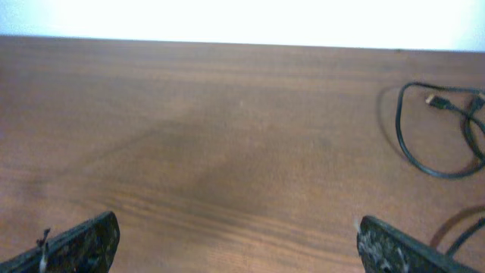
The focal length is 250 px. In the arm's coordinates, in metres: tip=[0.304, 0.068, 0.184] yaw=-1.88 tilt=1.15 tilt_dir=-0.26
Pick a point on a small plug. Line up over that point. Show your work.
Small plug: pixel (436, 101)
Spot straight below the gripper: below the image
Gap right in the image ≈ 0.286 m
Gap up in the image ≈ 0.255 m
Image right, in the arm's axes = (cos(yaw), sin(yaw)) = (cos(-1.88), sin(-1.88)) = (-0.304, -0.953)
Image up, in the arm's axes = (-sin(yaw), cos(yaw)) = (0.953, -0.304)
Move = gap right · image right + gap up · image up = 0.286 · (-0.304, -0.953) + 0.255 · (0.953, -0.304) = (0.156, -0.350) m
New position = tip + move = (0.304, 0.068) + (0.156, -0.350) = (0.460, -0.282) m
Length of the move = √(0.156² + (-0.350)²) = 0.383 m
Lined up before moving (within 0.02 m)? 0.383 ≥ 0.02, so no
